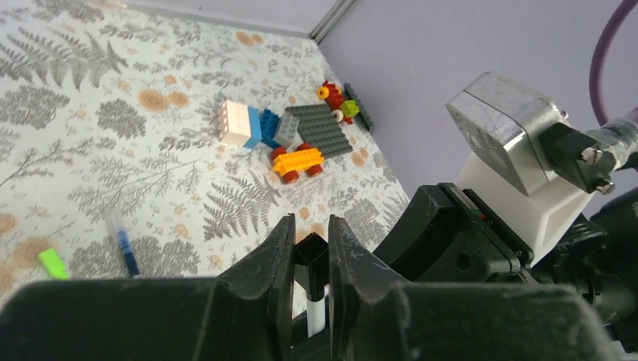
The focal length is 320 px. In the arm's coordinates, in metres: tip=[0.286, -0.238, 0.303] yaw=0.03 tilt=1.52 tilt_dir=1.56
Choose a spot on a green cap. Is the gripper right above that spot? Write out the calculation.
Green cap: pixel (52, 262)
Where the gripper would land: (148, 331)
Gap right in the picture ≈ -0.105 m
Gap up in the picture ≈ 0.046 m
Picture right, in the arm's axes = (cos(yaw), sin(yaw)) = (cos(0.03), sin(0.03)) = (1.000, 0.030)
Picture up, in the arm's axes = (-sin(yaw), cos(yaw)) = (-0.030, 1.000)
Move = gap right × picture right + gap up × picture up = -0.105 × (1.000, 0.030) + 0.046 × (-0.030, 1.000) = (-0.106, 0.043) m
Target = tip + move = (0.286, -0.238) + (-0.106, 0.043) = (0.180, -0.195) m
Distance to move = √((-0.106)² + 0.043²) = 0.114 m
Lined up (within 0.02 m)? 0.114 ≥ 0.02, so no
